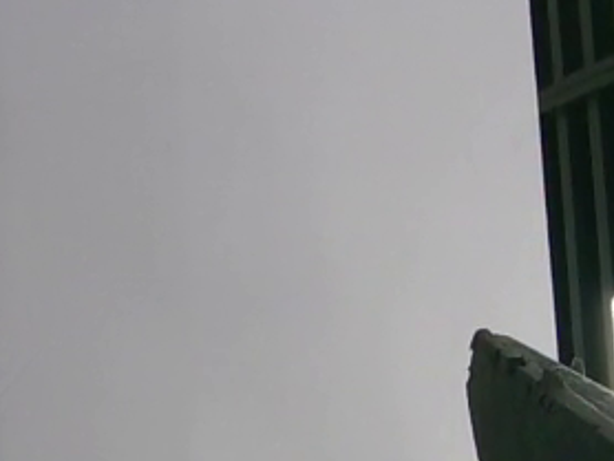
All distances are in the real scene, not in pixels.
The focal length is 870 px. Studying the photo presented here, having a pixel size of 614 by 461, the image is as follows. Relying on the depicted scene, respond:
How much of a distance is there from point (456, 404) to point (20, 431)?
1.475ft

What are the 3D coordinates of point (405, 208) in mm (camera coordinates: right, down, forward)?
(104, -24, 948)

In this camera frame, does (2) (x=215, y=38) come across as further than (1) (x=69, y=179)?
Yes

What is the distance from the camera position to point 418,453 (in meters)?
0.909

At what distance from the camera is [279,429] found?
85.9 centimetres

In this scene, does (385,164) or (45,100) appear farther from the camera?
(385,164)

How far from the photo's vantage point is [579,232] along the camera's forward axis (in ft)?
11.187

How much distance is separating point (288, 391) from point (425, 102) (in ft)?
1.163

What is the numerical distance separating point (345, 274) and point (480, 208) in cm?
18.2

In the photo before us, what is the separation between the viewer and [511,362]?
0.424 feet

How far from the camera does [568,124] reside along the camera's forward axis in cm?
345.3

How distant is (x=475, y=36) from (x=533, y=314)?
1.059ft

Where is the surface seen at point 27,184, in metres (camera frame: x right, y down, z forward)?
(-0.265, -0.044, 0.805)

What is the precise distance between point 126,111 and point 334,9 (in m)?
0.261

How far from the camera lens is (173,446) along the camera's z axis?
81.8 cm

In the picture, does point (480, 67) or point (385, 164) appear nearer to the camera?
point (385, 164)

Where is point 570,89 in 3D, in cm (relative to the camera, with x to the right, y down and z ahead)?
(101.3, -54.5, 343.5)

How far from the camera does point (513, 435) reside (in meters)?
0.128

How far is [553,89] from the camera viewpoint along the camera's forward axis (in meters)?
3.514

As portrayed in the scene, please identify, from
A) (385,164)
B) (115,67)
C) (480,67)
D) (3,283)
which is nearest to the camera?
(3,283)

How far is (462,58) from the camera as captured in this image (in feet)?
3.287

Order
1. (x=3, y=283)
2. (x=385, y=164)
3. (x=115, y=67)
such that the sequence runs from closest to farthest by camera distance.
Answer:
(x=3, y=283) < (x=115, y=67) < (x=385, y=164)

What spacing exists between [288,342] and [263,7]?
35.4 centimetres
